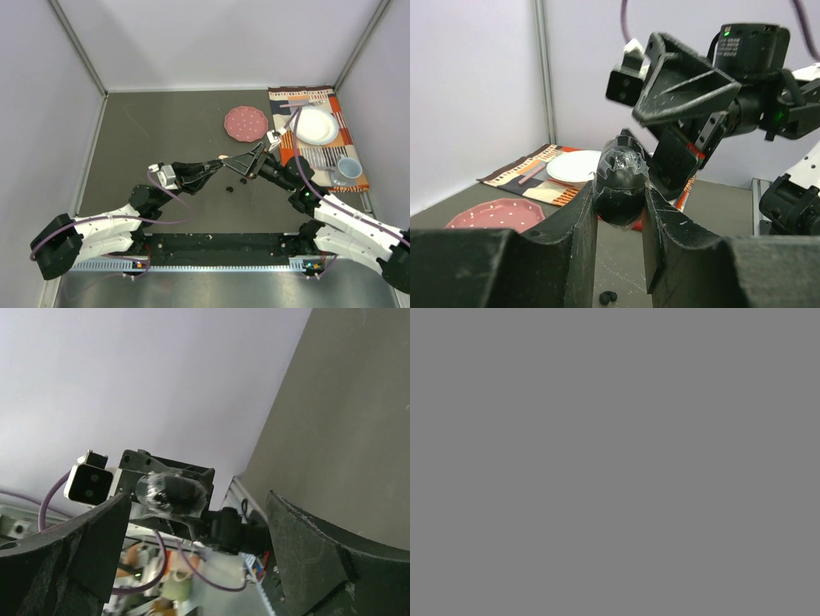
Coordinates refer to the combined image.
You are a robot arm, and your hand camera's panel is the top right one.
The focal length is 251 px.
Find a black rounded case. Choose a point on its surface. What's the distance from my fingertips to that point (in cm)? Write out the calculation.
Where the fingertips would meet: pixel (619, 186), depth ≈ 14.9 cm
Black rounded case: pixel (620, 176), depth ≈ 11.2 cm
Forward = object depth - fingertip depth = 11.2 - 14.9 = -3.7 cm
Right of the fingertips ≈ 0.0 cm
Down from the fingertips ≈ -0.9 cm
Distance = √(forward² + right² + down²) = √((-3.7)² + 0.0² + (-0.9)²) = 3.8 cm
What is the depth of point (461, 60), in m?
0.64
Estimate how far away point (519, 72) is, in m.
0.81
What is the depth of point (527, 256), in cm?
4.3
